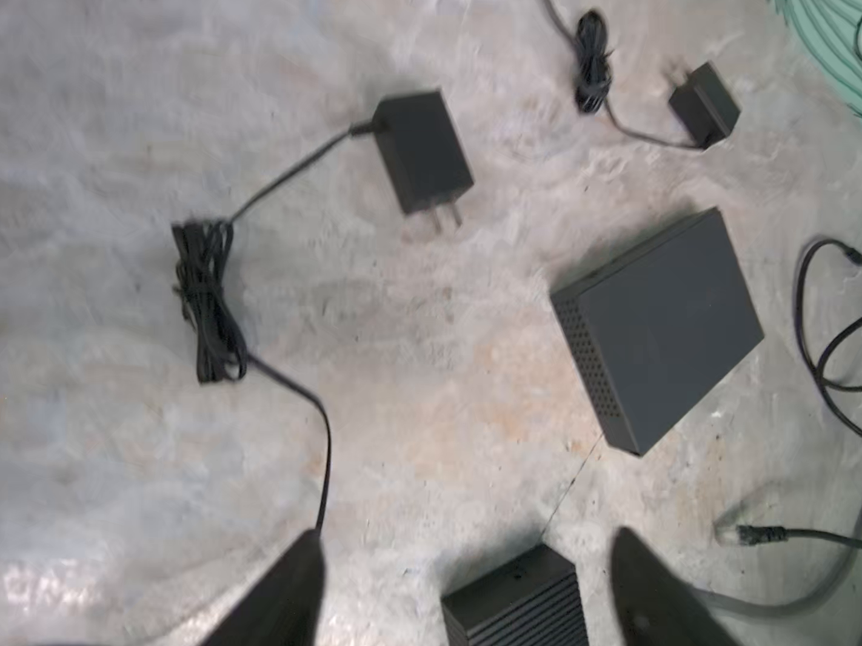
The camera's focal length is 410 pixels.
[INFO] the small black adapter near (414, 133) vertical displacement from fingertip boresight, wrist camera: up: 7.1cm
[INFO] side shift to align with the small black adapter near (414, 133): left: 2.2cm
[INFO] approach-axis distance from the gripper tips to the small black adapter near (414, 133): 15.5cm
